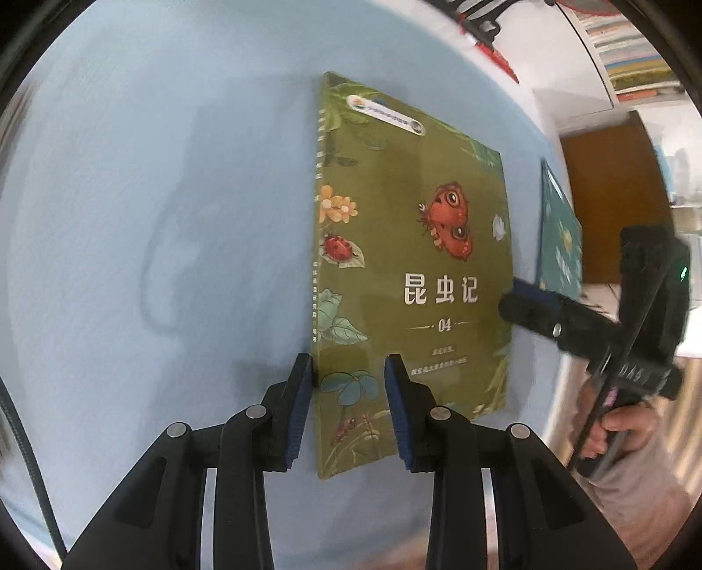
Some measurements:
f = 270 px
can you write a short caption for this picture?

a robot gripper reaches toward an illustrated book on a pale blue surface.

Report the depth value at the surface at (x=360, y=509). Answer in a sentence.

From the lens, the surface at (x=360, y=509) is about 140mm away.

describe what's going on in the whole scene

a wrist camera looks down at a pale blue surface with an illustrated book lying on it, and black gripper fingers reach in from the bottom. on the right, a hand is holding another black gripper-like device near the book's edge. there's another book beyond it, plus some blurry shelves in the background.

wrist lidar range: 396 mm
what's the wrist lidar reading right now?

396 mm

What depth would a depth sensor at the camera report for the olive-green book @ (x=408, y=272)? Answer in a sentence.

From where the picture was taken, the olive-green book @ (x=408, y=272) is about 133mm away.

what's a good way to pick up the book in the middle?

grip it gently by an edge, keeping it flat

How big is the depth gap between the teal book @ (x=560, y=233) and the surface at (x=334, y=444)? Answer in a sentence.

The additional distance from the camera to the teal book @ (x=560, y=233), beyond the surface at (x=334, y=444), is 147mm.

